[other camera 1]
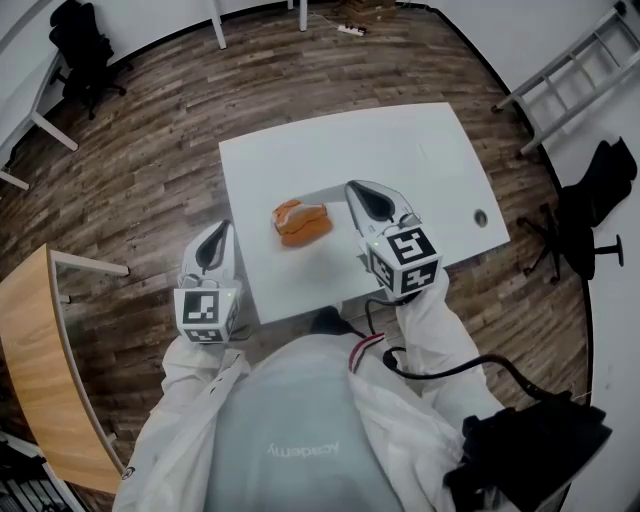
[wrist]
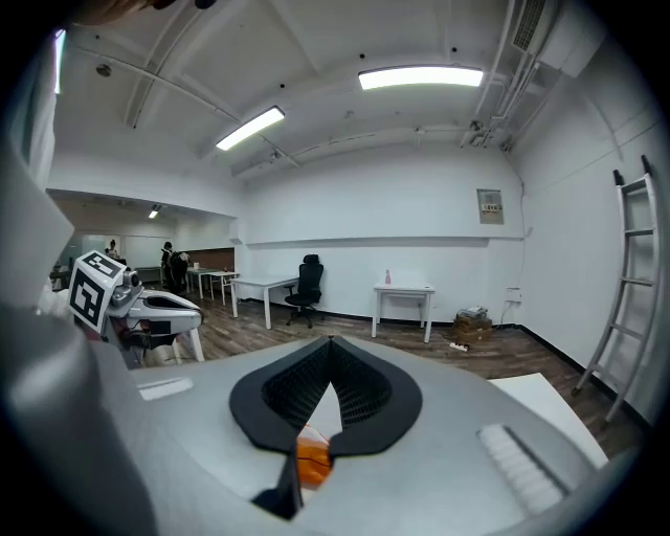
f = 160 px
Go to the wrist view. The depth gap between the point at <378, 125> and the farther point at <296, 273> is 3.8 feet.
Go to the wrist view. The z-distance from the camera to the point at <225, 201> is 8.9 feet.
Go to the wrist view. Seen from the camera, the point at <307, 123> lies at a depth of 5.8 feet.
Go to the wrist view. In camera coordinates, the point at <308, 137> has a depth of 6.8 feet.
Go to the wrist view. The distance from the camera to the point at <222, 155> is 7.3 feet.
